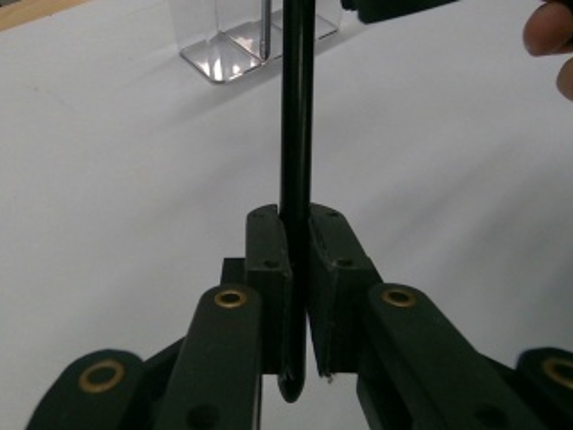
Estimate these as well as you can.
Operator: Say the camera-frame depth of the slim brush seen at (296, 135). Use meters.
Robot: 0.081 meters
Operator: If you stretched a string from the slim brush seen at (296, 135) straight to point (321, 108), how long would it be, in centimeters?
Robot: 20.0 centimeters
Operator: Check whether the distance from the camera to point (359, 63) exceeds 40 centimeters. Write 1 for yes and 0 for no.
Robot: 0
